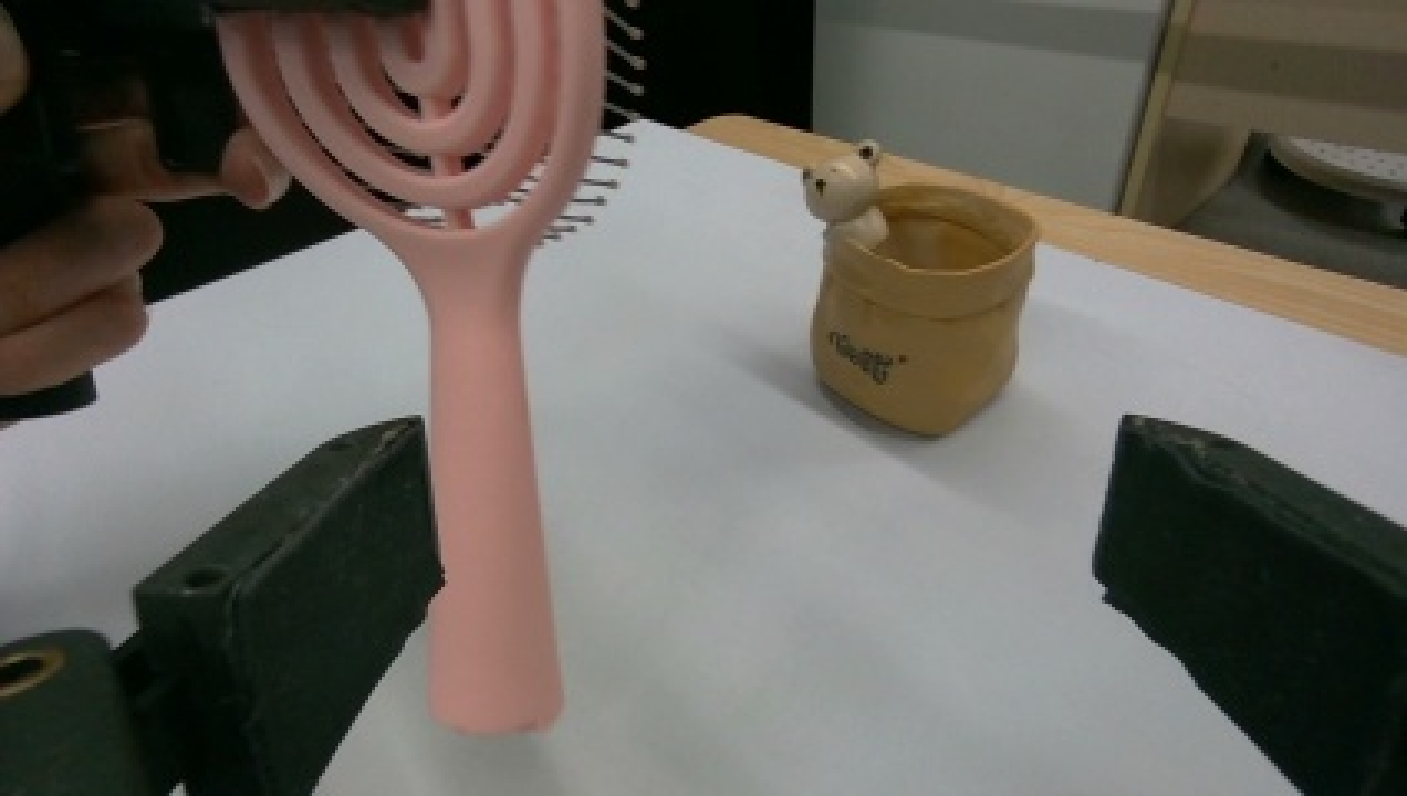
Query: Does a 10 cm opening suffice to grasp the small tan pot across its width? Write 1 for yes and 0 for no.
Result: 1
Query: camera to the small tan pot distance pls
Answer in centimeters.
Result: 25.1
